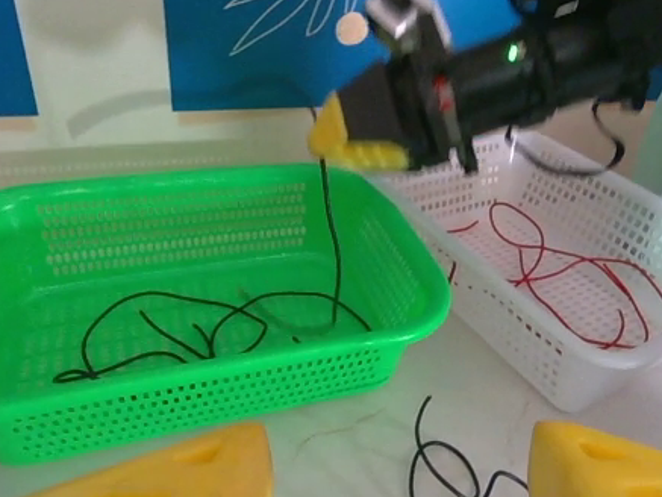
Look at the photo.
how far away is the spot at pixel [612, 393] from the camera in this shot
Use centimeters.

50.4

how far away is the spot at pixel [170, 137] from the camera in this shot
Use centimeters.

64.8

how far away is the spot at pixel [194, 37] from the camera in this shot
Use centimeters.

59.5

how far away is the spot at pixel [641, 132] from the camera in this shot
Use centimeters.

80.8

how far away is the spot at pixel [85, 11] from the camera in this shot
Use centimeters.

55.9

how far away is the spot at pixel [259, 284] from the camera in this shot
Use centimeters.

59.8

